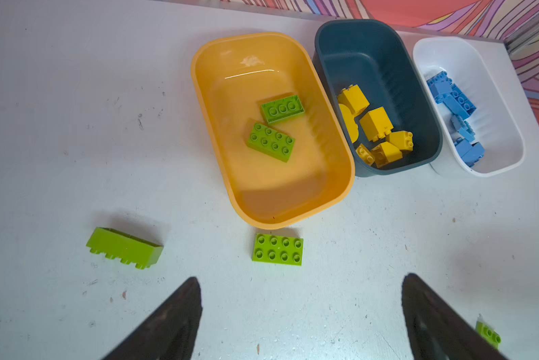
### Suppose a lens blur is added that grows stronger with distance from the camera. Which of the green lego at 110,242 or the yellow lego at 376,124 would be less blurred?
the green lego

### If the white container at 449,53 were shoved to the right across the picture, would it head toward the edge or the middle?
the edge

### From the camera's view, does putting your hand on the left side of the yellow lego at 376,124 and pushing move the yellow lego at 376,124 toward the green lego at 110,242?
no

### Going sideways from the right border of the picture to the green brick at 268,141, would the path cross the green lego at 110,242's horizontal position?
no

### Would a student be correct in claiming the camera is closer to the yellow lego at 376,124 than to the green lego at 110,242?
no

